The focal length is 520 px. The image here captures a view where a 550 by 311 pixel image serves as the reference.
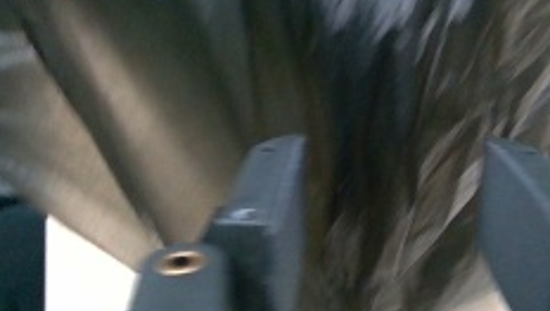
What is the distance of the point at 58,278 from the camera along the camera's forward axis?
0.288 m

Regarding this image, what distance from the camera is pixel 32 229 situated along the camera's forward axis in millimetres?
399

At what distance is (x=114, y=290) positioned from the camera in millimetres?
278

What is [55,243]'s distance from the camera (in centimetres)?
30.2

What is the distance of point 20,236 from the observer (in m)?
0.397

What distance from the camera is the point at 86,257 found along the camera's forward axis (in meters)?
0.293
